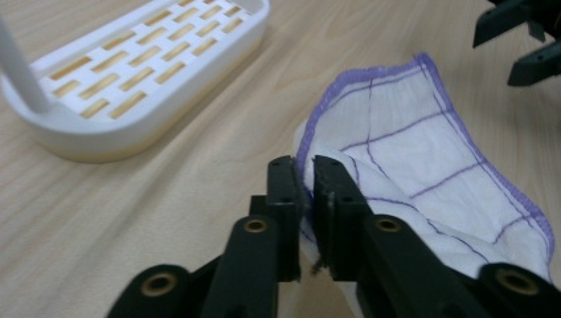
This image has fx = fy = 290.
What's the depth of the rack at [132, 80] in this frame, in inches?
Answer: 5.9 inches
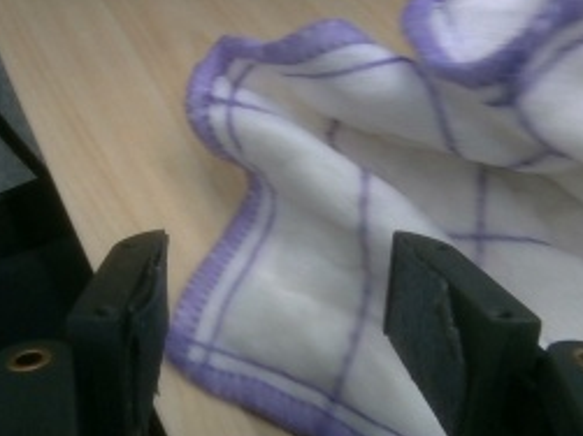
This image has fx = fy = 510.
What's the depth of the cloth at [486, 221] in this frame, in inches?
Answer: 5.7 inches
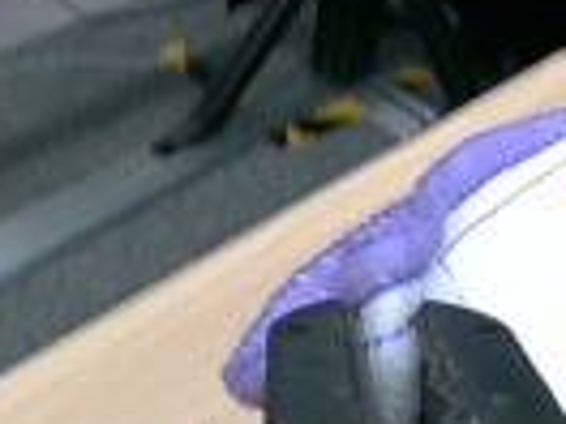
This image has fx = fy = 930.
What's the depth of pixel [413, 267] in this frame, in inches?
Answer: 4.5 inches
